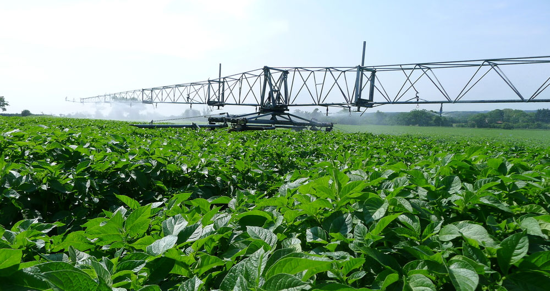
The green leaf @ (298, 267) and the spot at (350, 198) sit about 14.2 centimeters from each other.
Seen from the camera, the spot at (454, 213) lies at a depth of 51.9 centimeters.
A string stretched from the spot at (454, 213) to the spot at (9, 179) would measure 77.4 centimeters.
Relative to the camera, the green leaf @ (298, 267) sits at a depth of 41.7 centimeters.
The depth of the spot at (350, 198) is 50.8 centimeters.
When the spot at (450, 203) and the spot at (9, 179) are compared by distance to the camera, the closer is the spot at (450, 203).
